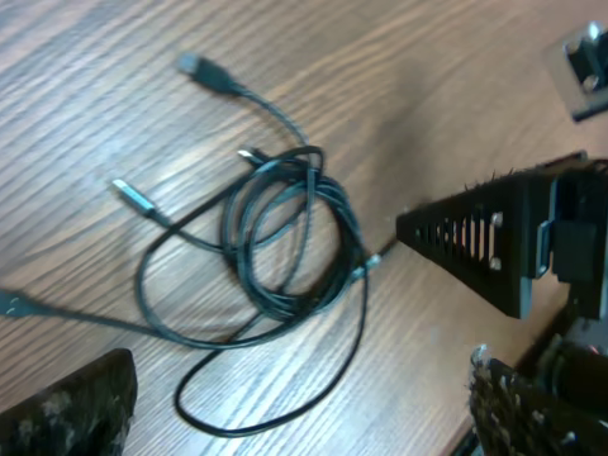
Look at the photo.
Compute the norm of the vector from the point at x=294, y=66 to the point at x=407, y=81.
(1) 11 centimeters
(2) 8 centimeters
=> (1) 11 centimeters
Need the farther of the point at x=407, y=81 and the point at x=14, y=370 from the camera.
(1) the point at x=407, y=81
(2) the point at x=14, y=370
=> (1) the point at x=407, y=81
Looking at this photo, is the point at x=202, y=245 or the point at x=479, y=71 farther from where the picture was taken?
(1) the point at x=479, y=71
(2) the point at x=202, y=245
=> (1) the point at x=479, y=71
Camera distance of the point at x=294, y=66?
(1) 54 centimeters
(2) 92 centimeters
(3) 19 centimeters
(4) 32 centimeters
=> (4) 32 centimeters
